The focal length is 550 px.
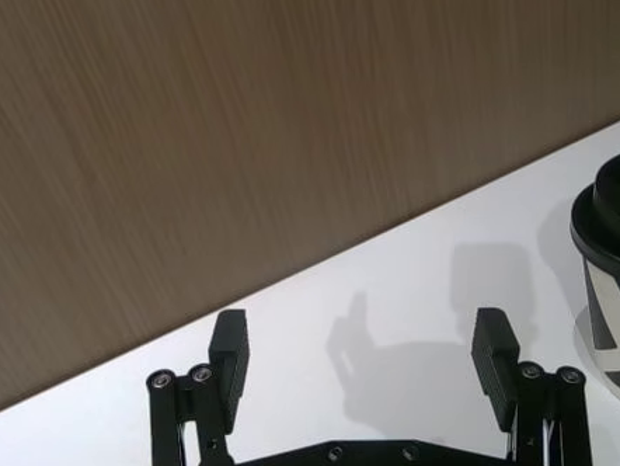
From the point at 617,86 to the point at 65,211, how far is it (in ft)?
1.566

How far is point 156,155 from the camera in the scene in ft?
1.148

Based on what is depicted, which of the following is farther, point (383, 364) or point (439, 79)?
point (439, 79)

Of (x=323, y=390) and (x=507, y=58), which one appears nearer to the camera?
(x=323, y=390)

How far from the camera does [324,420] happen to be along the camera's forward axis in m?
0.301

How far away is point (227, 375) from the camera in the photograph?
165 mm

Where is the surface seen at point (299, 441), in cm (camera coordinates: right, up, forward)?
(-0.5, -10.9, 29.4)

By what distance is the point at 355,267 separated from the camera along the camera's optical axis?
41.2 centimetres

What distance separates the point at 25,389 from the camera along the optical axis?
0.381 m

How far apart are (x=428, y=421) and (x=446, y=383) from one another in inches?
1.05

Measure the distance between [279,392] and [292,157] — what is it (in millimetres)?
158

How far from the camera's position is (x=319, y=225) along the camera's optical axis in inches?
16.60

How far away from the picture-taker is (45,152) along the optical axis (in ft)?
1.060

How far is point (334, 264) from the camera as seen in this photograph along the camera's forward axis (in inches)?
16.60

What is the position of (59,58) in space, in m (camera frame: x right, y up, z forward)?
(-0.137, 0.096, 0.306)

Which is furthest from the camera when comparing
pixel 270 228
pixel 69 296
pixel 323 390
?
pixel 270 228

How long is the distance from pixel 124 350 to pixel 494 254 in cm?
26.9

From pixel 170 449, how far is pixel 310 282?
10.49 inches

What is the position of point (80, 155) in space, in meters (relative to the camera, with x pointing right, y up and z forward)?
(-0.135, 0.046, 0.331)

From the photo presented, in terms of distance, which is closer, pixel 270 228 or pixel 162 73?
pixel 162 73

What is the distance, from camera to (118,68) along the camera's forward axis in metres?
0.320

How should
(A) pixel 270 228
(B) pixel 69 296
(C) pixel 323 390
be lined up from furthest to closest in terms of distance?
(A) pixel 270 228 > (B) pixel 69 296 > (C) pixel 323 390

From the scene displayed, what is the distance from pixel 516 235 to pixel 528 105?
0.131 metres
